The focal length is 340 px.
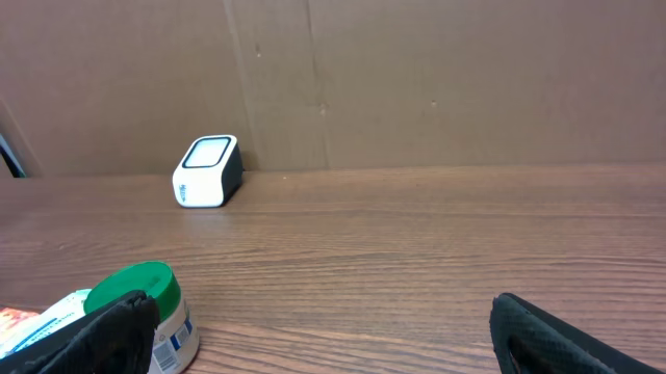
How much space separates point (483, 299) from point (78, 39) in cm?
82.8

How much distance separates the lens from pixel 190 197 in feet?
1.846

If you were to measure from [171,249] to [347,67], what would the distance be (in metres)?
0.395

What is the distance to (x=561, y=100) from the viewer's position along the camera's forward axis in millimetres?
521

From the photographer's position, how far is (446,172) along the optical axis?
0.582 metres

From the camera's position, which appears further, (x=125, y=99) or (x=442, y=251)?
(x=125, y=99)

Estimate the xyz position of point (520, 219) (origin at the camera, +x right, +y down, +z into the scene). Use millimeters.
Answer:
(246, 44, 433)

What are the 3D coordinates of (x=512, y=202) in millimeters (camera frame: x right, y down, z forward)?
(258, 23, 474)

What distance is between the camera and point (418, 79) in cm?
55.3

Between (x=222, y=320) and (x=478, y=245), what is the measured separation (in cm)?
29.6

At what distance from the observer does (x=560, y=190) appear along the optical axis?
485mm

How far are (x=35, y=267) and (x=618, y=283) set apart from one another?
0.702 meters

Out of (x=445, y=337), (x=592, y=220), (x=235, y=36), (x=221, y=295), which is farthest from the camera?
(x=235, y=36)

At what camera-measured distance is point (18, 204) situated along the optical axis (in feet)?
2.254

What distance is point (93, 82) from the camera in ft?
2.287

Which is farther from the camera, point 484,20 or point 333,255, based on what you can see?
point 484,20

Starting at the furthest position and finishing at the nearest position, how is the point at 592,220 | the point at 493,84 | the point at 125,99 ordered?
the point at 125,99 > the point at 493,84 > the point at 592,220

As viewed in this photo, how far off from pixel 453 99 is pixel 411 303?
36.5cm

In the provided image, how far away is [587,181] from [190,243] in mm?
588

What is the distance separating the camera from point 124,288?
266 mm

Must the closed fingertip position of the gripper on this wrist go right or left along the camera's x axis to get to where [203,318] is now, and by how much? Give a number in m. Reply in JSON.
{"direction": "left", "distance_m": 0.129}

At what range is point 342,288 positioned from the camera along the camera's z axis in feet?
1.178

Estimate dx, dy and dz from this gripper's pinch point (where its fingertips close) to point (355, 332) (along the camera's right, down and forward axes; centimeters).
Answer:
(2.3, 9.9, 21.1)

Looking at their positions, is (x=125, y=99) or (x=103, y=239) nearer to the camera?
(x=103, y=239)

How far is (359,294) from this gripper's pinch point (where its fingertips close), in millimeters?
267

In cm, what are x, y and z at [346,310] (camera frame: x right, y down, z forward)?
(1.6, 12.3, 33.2)

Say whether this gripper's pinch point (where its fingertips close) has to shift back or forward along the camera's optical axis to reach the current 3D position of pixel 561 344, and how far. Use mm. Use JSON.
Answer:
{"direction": "back", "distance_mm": 27}
